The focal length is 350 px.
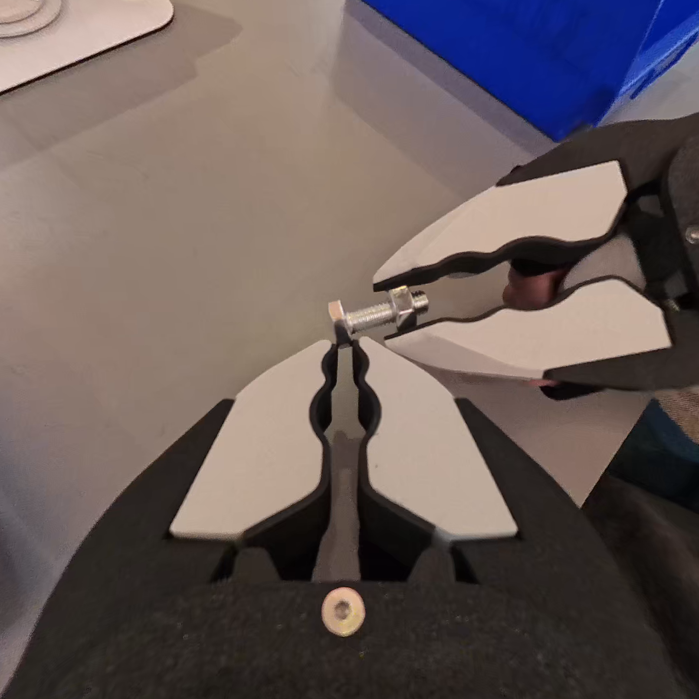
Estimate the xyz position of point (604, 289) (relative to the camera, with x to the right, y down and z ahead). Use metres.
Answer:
(0.086, -0.020, 0.120)

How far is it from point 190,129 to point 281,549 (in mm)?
316

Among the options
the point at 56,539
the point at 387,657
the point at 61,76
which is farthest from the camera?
the point at 61,76

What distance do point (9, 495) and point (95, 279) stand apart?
12.8 cm

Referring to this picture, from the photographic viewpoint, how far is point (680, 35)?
301mm

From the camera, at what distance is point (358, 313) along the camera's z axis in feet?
0.423

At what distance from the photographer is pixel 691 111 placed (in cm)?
35.2

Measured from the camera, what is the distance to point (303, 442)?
8.0cm

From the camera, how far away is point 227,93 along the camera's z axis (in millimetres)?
299

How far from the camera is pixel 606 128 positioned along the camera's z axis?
12.9cm

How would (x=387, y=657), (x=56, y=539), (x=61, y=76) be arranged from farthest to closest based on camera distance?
(x=61, y=76), (x=56, y=539), (x=387, y=657)

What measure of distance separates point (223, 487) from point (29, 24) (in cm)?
42.9

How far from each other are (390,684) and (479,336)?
10.2 cm

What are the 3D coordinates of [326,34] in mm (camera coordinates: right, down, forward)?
(-21, -290, 342)

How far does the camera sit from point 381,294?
240 millimetres

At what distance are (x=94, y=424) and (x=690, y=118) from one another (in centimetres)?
29.1

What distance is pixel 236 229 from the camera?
0.248 m

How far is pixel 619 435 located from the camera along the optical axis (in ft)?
0.707

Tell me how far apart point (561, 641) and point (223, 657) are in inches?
1.73

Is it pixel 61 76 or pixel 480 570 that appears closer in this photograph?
pixel 480 570

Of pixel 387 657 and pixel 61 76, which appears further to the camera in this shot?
pixel 61 76

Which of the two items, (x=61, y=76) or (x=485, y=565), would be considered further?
(x=61, y=76)

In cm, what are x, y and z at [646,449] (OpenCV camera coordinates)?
(28.7, 9.9, 33.4)
